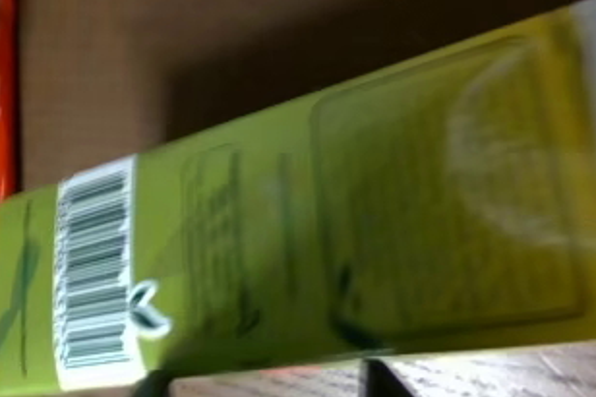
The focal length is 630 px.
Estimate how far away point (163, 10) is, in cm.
15.0
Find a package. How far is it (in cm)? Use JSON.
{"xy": [523, 192], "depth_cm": 8.5}
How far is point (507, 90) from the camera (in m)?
0.088
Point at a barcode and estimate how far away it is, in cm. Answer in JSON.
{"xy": [93, 334], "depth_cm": 11.8}
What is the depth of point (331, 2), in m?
0.131
